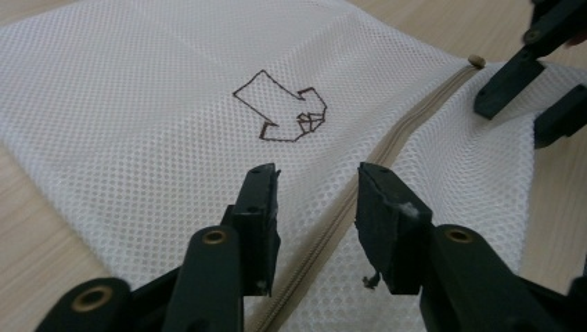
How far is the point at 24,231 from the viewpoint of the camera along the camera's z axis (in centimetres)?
15.2

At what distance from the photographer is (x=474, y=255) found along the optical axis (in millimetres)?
61

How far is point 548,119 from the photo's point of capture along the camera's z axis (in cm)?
17.3

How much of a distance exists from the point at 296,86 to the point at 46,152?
0.545ft

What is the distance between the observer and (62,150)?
0.179 metres

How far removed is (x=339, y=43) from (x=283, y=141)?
121 mm

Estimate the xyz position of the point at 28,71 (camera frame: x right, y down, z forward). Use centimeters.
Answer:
(-18.9, -6.8, 21.2)

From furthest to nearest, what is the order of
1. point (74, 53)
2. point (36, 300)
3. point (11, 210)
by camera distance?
point (74, 53) → point (11, 210) → point (36, 300)

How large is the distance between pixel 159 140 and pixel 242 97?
0.065 m

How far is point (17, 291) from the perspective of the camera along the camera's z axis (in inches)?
5.37

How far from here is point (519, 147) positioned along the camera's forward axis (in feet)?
0.595

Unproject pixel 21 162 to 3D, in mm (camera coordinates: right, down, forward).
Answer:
(-158, -2, 173)

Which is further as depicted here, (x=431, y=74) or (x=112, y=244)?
(x=431, y=74)

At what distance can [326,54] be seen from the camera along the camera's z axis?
0.831 ft

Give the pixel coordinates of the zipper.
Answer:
(346, 204)

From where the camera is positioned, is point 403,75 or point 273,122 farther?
point 403,75

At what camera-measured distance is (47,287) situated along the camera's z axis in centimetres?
13.8

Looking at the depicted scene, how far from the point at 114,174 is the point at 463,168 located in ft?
0.693
